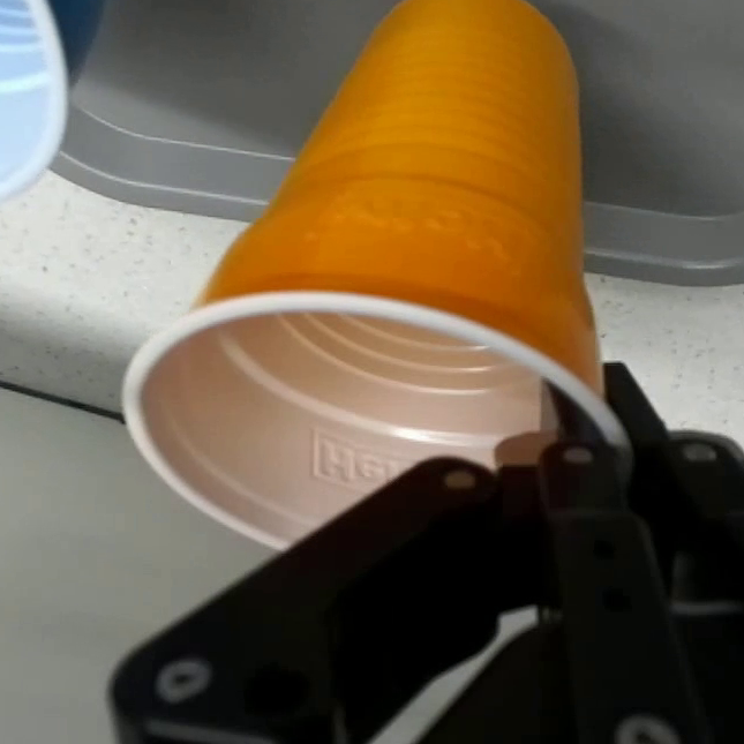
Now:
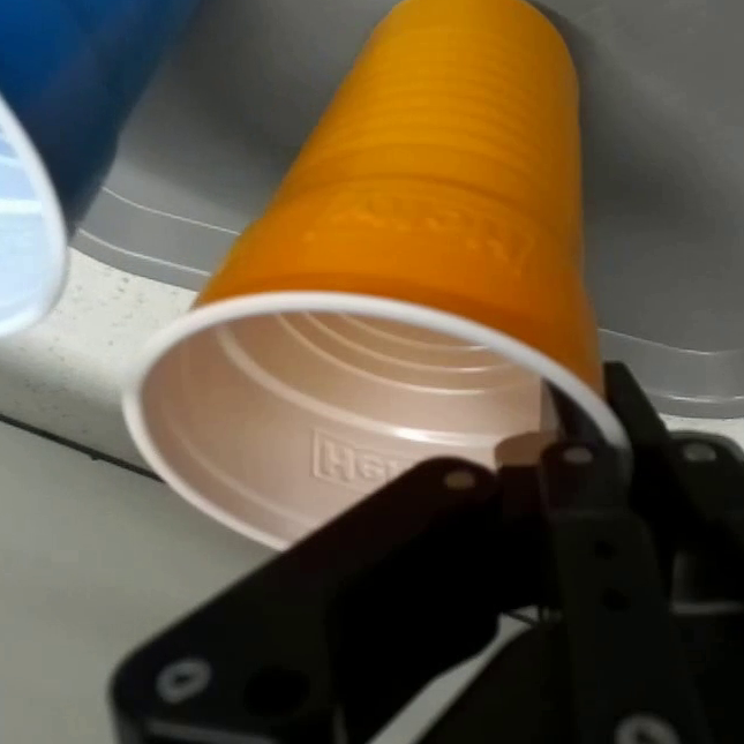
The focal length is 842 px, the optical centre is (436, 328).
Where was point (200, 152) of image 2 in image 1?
[192, 65]
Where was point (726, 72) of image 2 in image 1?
out of view
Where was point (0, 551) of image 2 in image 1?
[40, 521]
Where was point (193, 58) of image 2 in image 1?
out of view
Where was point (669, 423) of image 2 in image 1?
[699, 306]
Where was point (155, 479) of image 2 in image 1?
hidden
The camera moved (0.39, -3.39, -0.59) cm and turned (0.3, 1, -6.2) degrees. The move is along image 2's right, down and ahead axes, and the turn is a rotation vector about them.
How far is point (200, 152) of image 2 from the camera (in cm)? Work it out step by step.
Match in image 1: (192, 65)
Lens distortion: small
Corrected for the turn = (192, 65) rotated by (-0.3, -1, 6.2) degrees = (206, 43)
Parallax in y = 43 − 152 = -109 px
Pixels from centre = 43 − 328 = -285 px
Depth = (focal length × move down − pixels from centre × move ahead) ÷ parallax = (842 × (-3.39) − (-285) × (-0.59)) ÷ (-109) = (-2854.38 − 168.15) ÷ (-109) = -3022.53 ÷ (-109) = 27.7 cm
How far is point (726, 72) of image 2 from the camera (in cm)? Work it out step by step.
Match in image 1: out of view, so can't triangulate
Depth ≈ 22.4 cm
